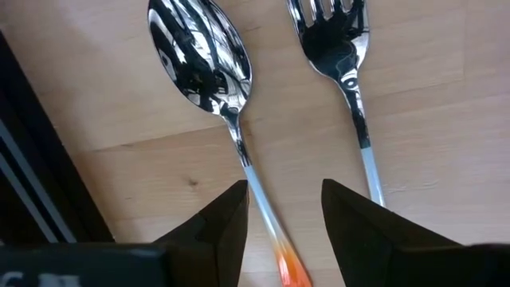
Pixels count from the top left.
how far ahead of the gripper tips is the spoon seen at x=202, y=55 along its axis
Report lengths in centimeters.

2.2 centimeters forward.

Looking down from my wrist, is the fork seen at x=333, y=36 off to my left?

no

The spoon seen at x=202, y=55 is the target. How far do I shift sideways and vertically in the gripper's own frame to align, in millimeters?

Move the gripper 34 millimeters to the left and 54 millimeters up.

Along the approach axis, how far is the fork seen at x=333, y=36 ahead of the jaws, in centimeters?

About 1.7 centimeters, forward only.

